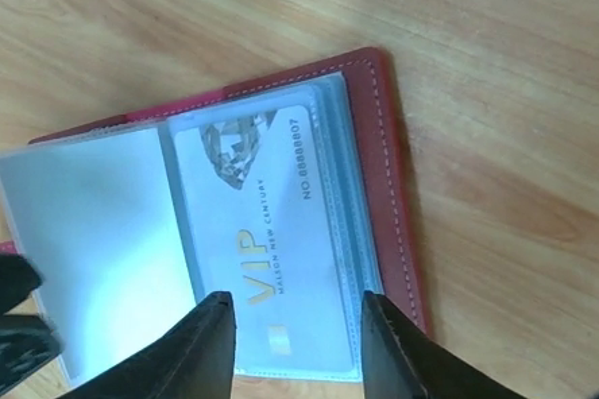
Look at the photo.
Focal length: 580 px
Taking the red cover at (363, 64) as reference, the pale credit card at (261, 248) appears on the left side in the photo.
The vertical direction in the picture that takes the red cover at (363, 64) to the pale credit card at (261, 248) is down.
